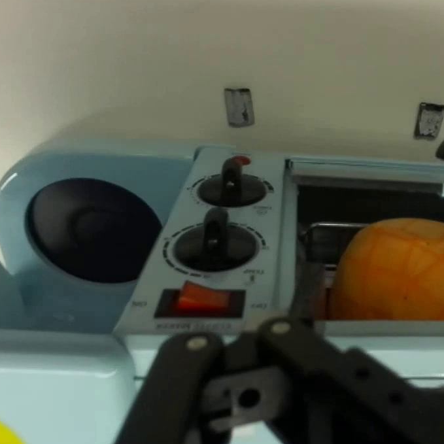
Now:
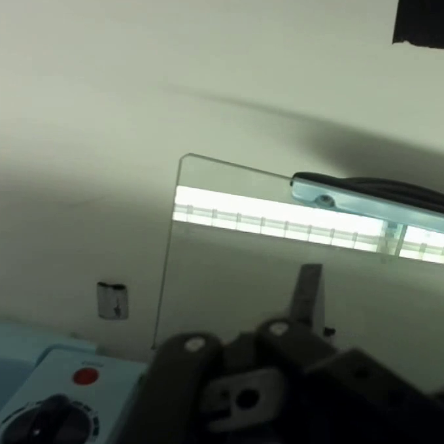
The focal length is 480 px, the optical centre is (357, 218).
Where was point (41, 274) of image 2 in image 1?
[173, 86]
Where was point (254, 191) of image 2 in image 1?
out of view
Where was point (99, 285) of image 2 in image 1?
[225, 91]
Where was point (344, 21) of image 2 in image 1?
out of view
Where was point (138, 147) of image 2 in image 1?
out of view
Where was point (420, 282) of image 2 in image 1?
out of view
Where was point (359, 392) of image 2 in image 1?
on the gripper
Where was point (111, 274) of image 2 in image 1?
[236, 78]
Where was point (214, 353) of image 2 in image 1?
on the gripper
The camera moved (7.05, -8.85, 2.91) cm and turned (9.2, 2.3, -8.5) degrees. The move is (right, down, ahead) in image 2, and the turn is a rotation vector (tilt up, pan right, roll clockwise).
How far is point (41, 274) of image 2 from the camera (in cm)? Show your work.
Same point in image 1: (173, 86)
Lens distortion: small
Without the rotation = (173, 86) rotated by (-9.2, -2.3, 8.5) degrees = (173, 138)
Parallax in y = 138 − 274 = -136 px
Pixels from centre = 138 − 218 = -80 px
Depth = (focal length × move down − pixels from centre × move ahead) ÷ parallax = (480 × (-8.85) − (-80) × 2.91) ÷ (-136) = (-4248 − (-232.8)) ÷ (-136) = -4015.2 ÷ (-136) = 29.5 cm
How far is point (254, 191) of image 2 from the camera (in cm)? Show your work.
Same point in image 1: out of view, so can't triangulate
Estimated depth ≈ 28.3 cm
